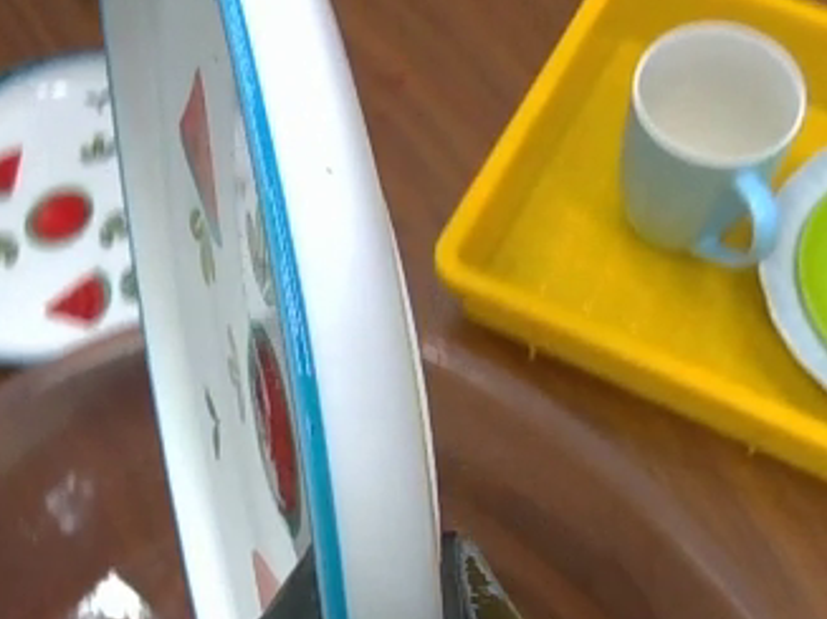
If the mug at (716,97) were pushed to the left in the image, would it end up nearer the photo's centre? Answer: Yes
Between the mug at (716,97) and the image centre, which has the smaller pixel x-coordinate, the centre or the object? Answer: The centre
